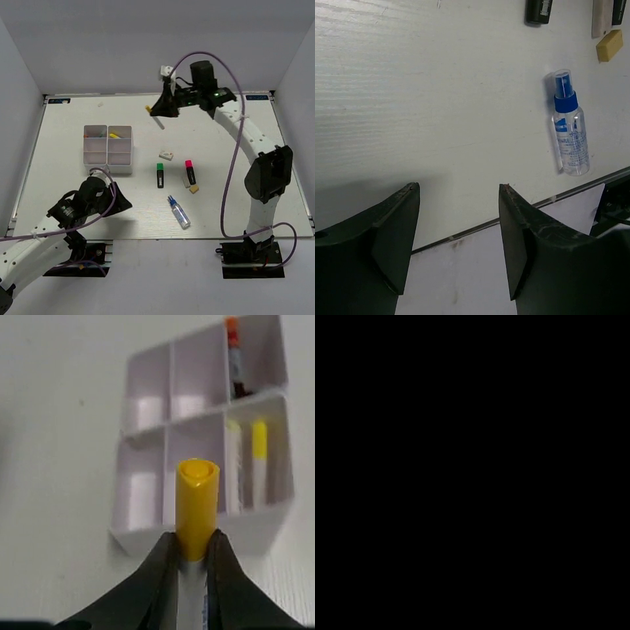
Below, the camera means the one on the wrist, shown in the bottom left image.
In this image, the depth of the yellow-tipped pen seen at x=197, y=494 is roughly 13.3cm.
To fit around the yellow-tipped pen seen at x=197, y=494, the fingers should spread 1.3cm.
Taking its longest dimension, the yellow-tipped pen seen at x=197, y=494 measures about 3.4cm.
